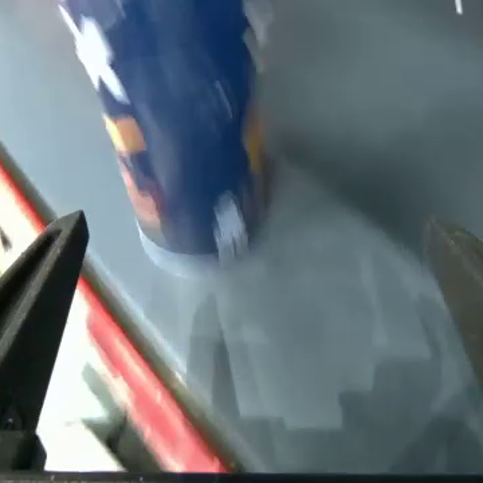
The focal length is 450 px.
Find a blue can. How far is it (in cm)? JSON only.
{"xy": [163, 47], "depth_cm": 11.6}
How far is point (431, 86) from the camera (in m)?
0.303
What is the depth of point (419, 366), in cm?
21.1
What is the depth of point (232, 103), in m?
0.142
